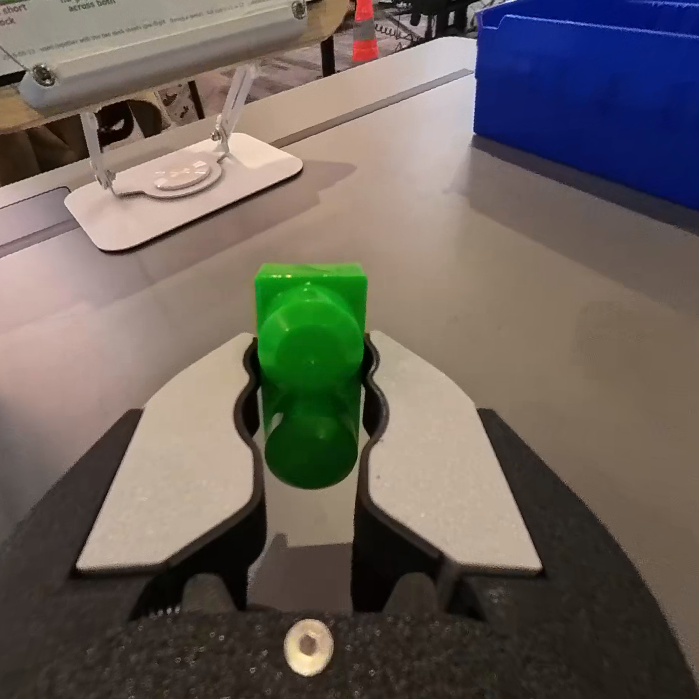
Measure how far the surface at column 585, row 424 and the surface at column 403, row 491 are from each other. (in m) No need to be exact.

About 0.17 metres

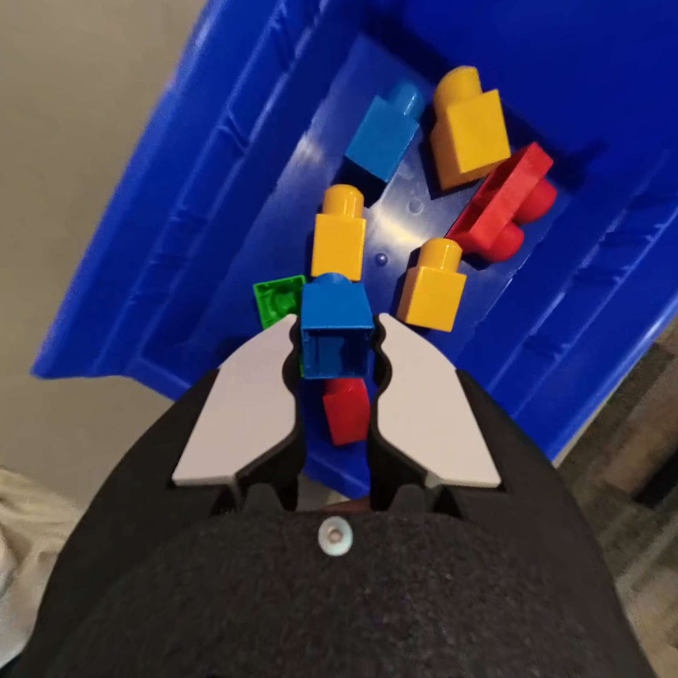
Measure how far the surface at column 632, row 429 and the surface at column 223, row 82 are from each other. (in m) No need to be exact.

About 1.50 metres

